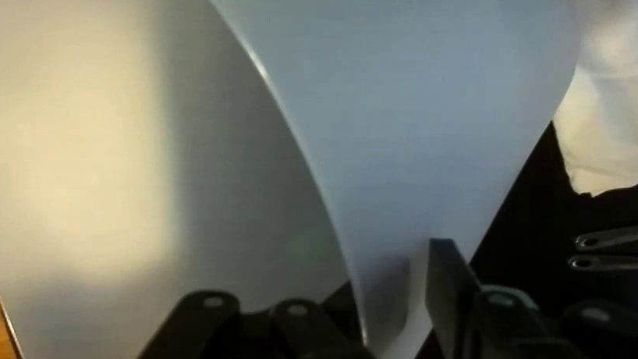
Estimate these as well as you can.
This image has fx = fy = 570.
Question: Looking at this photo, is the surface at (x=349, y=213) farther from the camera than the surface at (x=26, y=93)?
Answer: No

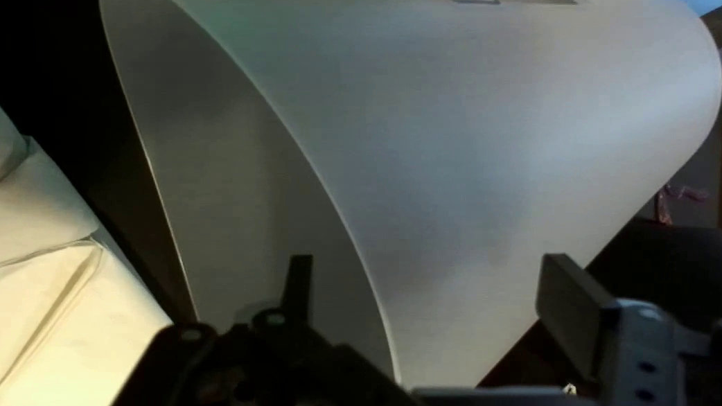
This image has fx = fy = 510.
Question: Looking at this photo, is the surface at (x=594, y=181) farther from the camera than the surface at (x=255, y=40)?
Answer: Yes

